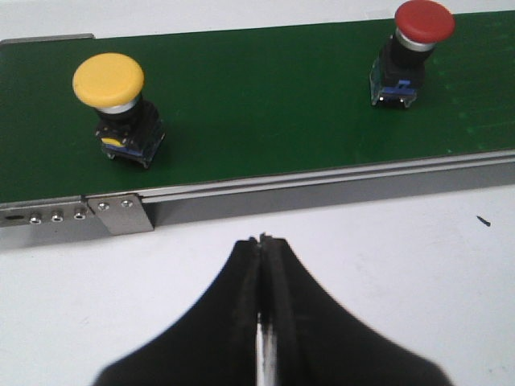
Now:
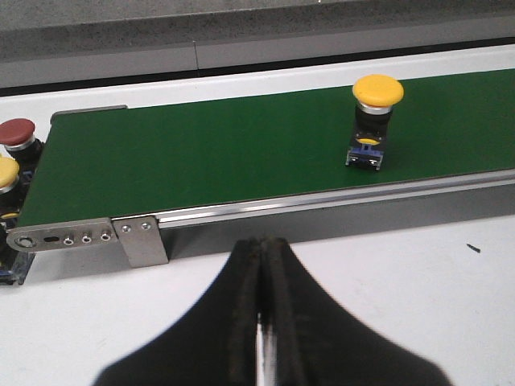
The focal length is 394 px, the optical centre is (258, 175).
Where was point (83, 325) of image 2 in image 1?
[62, 302]
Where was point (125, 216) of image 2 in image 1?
[102, 194]
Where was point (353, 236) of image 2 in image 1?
[357, 202]
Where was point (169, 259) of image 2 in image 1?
[154, 226]
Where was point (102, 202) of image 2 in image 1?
[72, 172]
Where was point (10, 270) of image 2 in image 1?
out of view
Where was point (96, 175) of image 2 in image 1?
[61, 135]
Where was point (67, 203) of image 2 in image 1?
[29, 172]
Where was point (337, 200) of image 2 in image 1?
[348, 176]
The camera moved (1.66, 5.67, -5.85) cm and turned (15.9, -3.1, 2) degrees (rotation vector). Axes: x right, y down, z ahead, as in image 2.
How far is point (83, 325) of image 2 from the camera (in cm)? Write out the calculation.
Same point in image 1: (62, 302)
Lens distortion: small
Without the rotation = (62, 302) rotated by (-15.9, 3.1, -2) degrees = (69, 440)
Shift in y = 440 - 325 = 115 px
Pixels from centre = 440 - 175 = 265 px
Depth = (focal length × move down - pixels from centre × move ahead) / shift = (394 × 5.67 - 265 × (-5.85)) / 115 = (2233.98 - (-1550.25)) / 115 = 3784.23 / 115 = 32.9 cm
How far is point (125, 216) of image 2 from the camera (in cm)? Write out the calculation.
Same point in image 1: (102, 194)
Lens distortion: small
Without the rotation = (102, 194) rotated by (-15.9, 3.1, -2) degrees = (121, 312)
Shift in y = 312 - 216 = 96 px
Pixels from centre = 312 - 175 = 137 px
Depth = (focal length × move down - pixels from centre × move ahead) / shift = (394 × 5.67 - 137 × (-5.85)) / 96 = (2233.98 - (-801.45)) / 96 = 3035.43 / 96 = 31.6 cm
